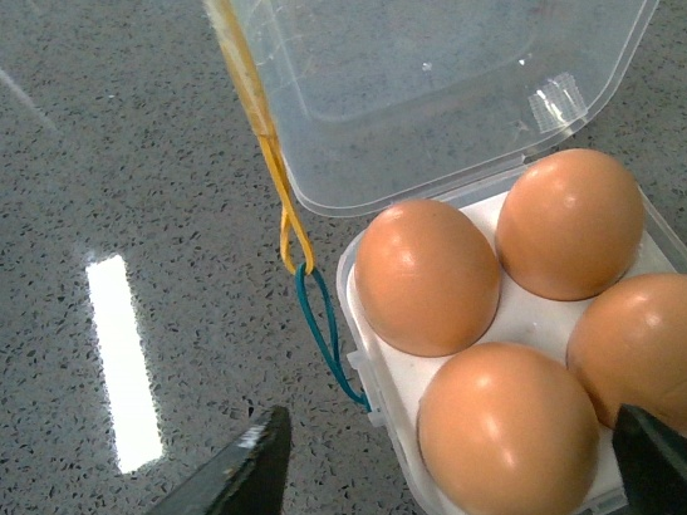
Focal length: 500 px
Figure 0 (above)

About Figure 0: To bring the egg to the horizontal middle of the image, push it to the left.
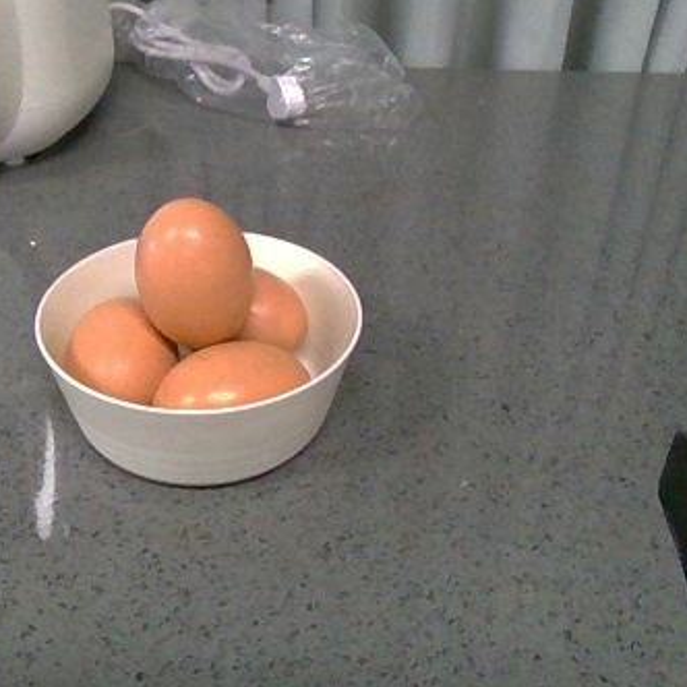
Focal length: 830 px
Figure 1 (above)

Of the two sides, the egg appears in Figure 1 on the left.
